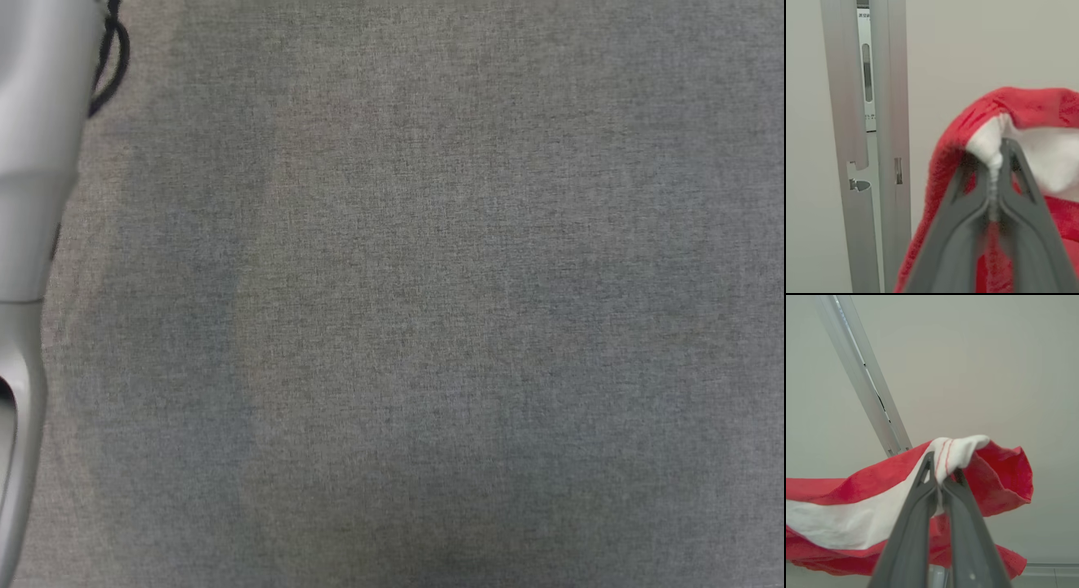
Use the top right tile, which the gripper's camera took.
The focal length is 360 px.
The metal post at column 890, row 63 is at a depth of 39.3 centimetres.
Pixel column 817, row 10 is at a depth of 35.8 centimetres.
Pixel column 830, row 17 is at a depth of 36.3 centimetres.
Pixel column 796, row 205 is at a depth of 42.1 centimetres.
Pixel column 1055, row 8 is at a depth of 42.1 centimetres.
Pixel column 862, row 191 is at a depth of 43.7 centimetres.
